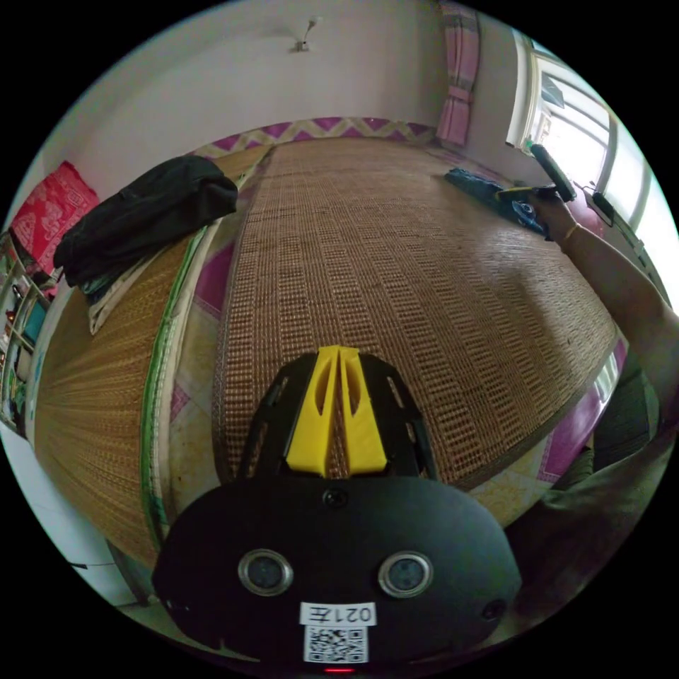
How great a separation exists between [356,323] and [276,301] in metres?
0.120

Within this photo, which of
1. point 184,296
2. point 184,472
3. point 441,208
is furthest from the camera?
point 441,208

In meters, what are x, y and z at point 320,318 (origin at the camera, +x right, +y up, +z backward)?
(-0.030, 0.037, -0.264)

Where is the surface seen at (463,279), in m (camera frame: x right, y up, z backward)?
(0.215, 0.119, -0.307)

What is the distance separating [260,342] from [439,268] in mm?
319

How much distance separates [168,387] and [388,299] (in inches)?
13.66

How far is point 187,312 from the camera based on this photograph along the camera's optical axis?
28.1 cm

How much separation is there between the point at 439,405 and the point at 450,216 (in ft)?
1.659

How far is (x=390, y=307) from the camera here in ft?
0.899

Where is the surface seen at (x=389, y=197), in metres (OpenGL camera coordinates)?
(0.129, 0.416, -0.458)

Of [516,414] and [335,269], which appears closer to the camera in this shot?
[516,414]

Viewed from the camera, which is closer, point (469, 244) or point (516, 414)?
point (516, 414)

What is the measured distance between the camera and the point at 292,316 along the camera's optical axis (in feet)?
0.868

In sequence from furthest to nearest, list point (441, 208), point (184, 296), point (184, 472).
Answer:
point (441, 208) → point (184, 296) → point (184, 472)

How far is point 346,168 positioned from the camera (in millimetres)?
611

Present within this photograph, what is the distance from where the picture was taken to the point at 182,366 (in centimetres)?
24.2

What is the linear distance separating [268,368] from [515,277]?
1.674 ft

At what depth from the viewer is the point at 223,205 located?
0.359 metres

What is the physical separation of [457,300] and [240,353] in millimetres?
328

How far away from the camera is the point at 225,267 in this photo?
33.3cm

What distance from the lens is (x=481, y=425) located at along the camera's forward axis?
19.5 centimetres

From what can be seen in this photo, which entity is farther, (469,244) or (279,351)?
(469,244)

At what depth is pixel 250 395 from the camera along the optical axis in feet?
0.692
